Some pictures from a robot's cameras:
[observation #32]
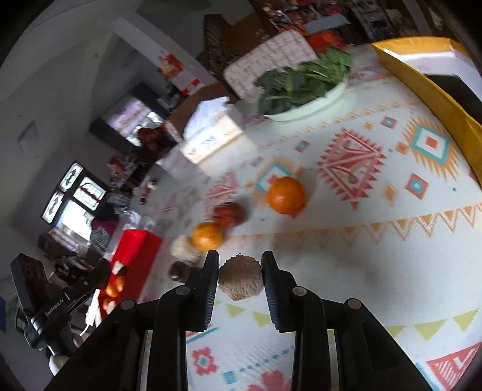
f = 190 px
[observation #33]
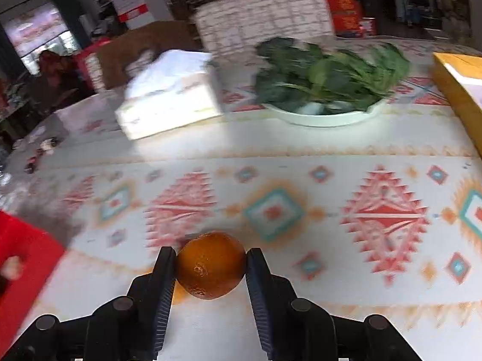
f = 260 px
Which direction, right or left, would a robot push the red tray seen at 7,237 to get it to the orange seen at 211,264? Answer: right
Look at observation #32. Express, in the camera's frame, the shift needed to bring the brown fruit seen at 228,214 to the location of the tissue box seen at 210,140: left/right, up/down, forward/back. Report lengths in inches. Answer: 1.9 to the left, 5.8 up, 7.1 forward
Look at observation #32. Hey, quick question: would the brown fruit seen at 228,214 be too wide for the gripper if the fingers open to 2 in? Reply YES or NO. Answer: NO.
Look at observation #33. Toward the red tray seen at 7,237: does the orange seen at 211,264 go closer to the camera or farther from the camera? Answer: farther
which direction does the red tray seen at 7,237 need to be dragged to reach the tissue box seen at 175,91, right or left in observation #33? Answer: right
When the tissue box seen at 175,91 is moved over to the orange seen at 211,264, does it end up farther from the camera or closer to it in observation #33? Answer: closer
